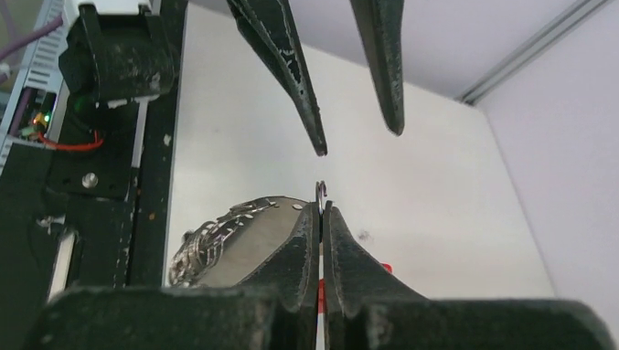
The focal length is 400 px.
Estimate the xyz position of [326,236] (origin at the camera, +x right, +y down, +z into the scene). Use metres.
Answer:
(0.005, 0.017, 0.111)

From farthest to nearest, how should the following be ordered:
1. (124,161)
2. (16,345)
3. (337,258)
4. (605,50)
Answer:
(605,50), (124,161), (16,345), (337,258)

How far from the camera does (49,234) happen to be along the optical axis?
14.44 inches

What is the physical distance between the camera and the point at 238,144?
0.53 meters

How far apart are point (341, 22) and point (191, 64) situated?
0.32 m

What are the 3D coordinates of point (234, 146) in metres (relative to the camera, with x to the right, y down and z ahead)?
(-0.098, -0.037, 0.522)

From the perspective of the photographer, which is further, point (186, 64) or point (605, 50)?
point (605, 50)

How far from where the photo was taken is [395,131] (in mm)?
158

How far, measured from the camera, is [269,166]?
1.756ft

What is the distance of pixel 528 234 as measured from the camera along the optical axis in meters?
0.78

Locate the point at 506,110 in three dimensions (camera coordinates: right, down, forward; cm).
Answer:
(45.2, -14.9, 87.9)

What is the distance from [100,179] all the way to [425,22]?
641mm

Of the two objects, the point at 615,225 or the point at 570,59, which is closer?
the point at 615,225

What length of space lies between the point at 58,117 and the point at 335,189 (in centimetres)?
34.9

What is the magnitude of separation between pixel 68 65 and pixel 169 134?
5.95 inches

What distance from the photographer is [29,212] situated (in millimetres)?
367

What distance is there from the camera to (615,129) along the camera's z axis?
2.212ft

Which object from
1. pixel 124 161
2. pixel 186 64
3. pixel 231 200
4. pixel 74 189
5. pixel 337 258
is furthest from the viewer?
pixel 186 64

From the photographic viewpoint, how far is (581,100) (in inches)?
28.77

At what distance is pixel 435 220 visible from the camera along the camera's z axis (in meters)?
0.65

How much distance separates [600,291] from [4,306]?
0.83 metres

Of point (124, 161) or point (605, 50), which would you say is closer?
point (124, 161)

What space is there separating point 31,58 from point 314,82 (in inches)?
15.33
